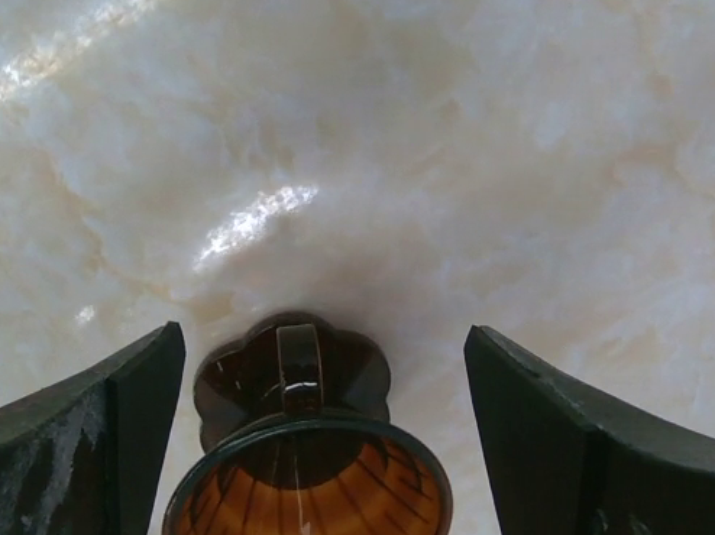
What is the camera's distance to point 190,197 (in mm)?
230

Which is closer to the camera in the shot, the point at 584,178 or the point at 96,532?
the point at 96,532

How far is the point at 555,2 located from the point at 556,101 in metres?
0.04

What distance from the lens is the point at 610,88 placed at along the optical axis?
244mm

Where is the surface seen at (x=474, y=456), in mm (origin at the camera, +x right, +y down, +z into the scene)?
(65, 105, 317)

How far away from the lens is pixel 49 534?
0.08 m

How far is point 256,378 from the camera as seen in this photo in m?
0.24

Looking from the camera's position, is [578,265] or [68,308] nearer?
[68,308]

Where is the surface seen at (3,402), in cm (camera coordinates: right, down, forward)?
(-16.2, 6.2, 25.2)

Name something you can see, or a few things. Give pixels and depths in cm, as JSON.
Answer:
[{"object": "dripper", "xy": [309, 505], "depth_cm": 25.3}]

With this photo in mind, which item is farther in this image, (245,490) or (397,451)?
(245,490)

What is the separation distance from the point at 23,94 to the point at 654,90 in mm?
256

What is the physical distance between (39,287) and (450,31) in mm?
198

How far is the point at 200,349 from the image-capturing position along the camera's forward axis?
0.850 ft

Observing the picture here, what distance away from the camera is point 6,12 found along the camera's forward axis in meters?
0.19

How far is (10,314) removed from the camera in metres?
0.24

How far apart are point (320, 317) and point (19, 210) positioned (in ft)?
0.44

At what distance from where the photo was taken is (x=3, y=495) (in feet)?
0.21
